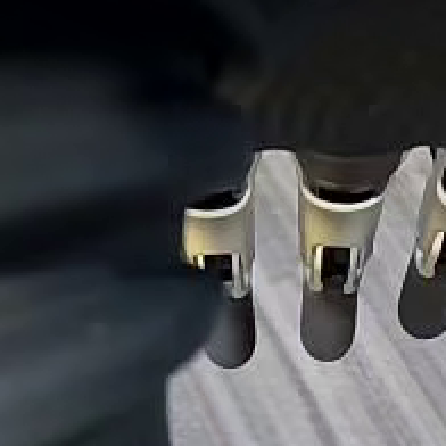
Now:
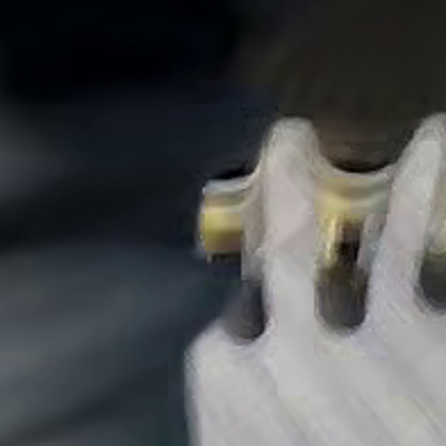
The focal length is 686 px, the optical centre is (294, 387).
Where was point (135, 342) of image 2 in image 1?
on the gripper
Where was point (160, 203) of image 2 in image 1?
on the gripper
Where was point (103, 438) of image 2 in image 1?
on the gripper
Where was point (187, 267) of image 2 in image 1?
on the gripper
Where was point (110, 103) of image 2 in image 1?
on the gripper
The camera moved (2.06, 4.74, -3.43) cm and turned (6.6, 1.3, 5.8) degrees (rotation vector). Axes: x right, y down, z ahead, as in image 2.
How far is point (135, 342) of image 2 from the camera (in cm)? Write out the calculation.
Same point in image 1: it moves with the camera, so can't triangulate
Depth by eye ≈ 5.5 cm
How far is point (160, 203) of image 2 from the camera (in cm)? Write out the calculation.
Same point in image 1: it moves with the camera, so can't triangulate
Depth by eye ≈ 5.3 cm
